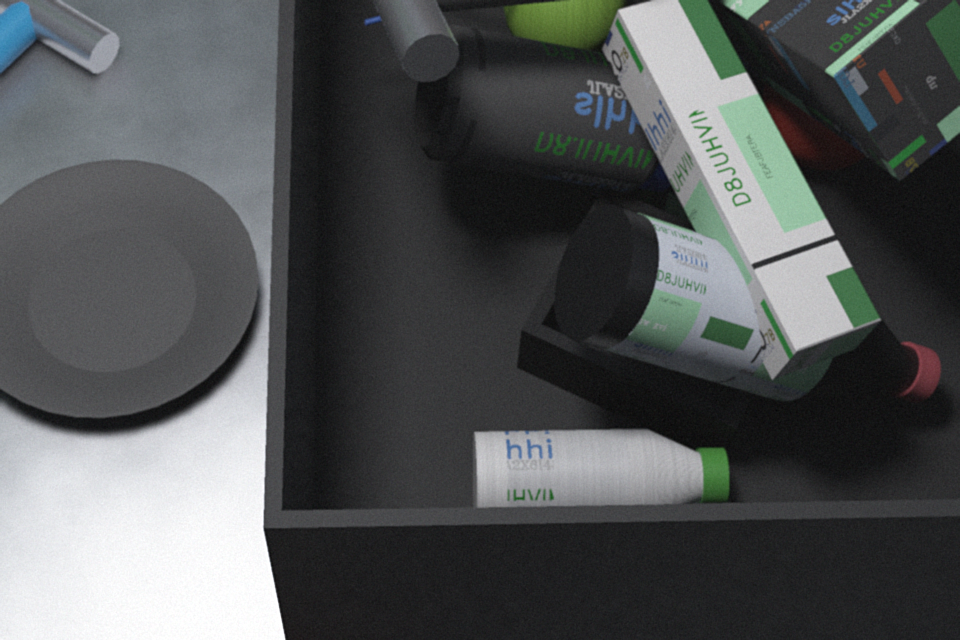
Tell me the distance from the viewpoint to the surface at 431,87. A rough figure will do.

Approx. 89 cm.

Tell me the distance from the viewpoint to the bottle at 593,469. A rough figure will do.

Approx. 84 cm.

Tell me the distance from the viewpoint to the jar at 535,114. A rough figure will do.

Approx. 87 cm.

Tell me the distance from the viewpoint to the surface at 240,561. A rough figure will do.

Approx. 87 cm.

